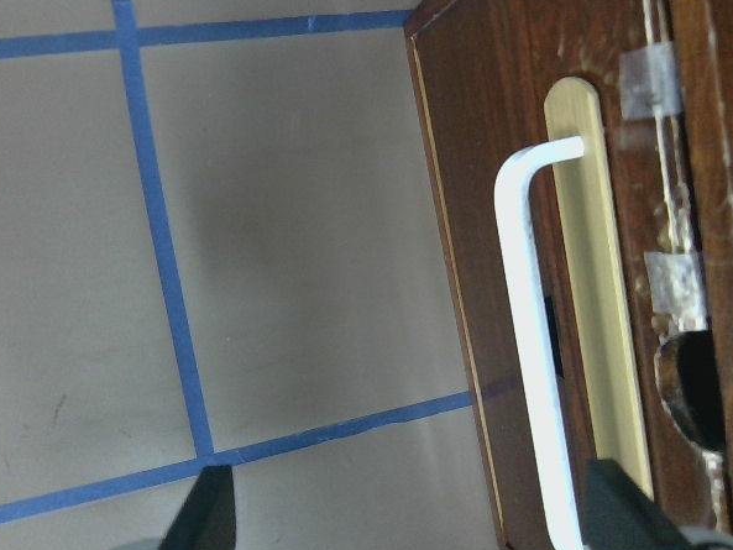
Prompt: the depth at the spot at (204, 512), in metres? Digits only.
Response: 0.121

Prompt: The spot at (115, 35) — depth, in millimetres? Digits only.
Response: 301

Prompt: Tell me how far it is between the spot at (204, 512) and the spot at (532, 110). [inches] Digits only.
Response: 7.5

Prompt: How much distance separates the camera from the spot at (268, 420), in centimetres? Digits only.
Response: 34.0

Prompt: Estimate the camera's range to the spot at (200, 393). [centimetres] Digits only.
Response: 32.9

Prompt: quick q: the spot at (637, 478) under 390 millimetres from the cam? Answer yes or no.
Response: Yes

